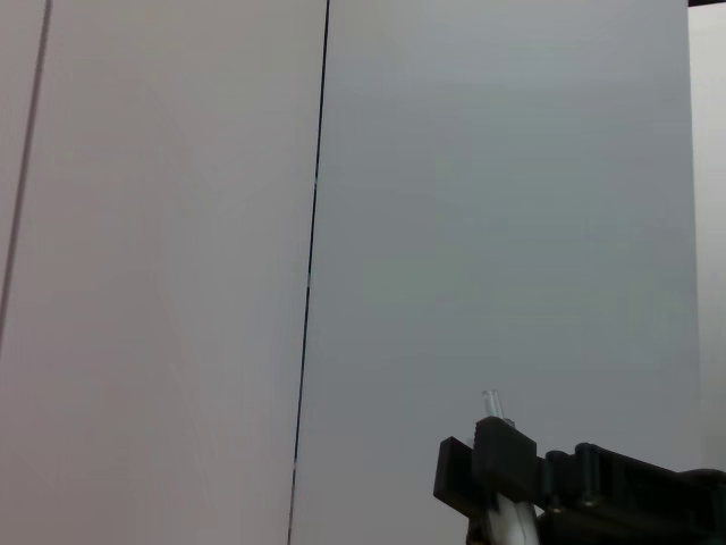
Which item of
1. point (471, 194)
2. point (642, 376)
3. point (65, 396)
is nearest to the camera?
point (65, 396)

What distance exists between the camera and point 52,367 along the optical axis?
0.435 m

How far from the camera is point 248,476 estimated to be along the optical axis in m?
0.655

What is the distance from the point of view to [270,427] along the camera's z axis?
695 mm

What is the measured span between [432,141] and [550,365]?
277 millimetres

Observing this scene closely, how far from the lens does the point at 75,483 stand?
45.0cm

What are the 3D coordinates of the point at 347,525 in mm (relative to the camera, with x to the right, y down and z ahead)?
(-8, 256, 713)

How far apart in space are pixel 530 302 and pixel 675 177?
18.7cm

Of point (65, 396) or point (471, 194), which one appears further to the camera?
point (471, 194)

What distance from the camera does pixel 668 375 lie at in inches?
25.72

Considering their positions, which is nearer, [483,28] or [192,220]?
[192,220]

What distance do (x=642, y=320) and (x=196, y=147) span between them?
0.446m

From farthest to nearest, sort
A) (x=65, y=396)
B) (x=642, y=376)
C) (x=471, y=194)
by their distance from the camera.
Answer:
(x=471, y=194) → (x=642, y=376) → (x=65, y=396)

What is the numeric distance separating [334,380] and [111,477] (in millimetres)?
306

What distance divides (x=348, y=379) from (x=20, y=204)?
41.0cm

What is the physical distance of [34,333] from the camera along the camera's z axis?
1.388 feet

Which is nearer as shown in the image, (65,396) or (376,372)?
(65,396)

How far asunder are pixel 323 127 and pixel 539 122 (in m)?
0.247

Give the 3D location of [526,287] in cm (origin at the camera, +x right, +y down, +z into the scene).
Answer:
(17.6, 1.3, 70.9)

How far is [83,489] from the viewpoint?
1.498ft

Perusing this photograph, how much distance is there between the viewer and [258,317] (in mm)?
674

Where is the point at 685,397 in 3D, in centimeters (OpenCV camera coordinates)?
(30.5, 11.3, 64.5)

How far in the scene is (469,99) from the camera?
77.5cm
